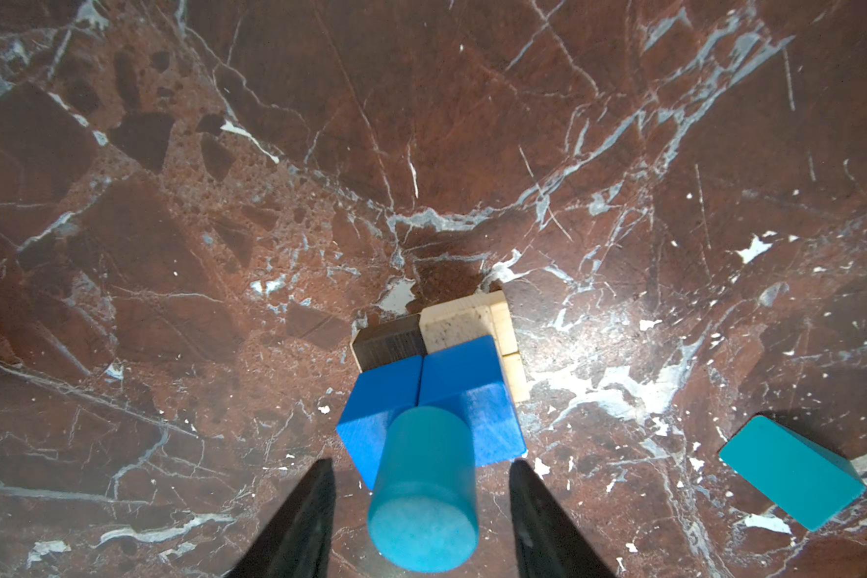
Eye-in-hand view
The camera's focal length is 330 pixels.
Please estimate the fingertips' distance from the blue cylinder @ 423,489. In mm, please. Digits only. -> 13
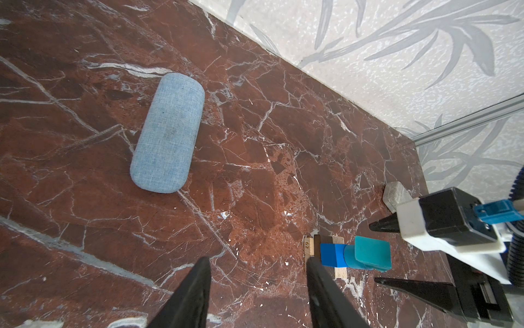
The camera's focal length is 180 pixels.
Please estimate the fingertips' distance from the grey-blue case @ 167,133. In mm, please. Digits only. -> 187
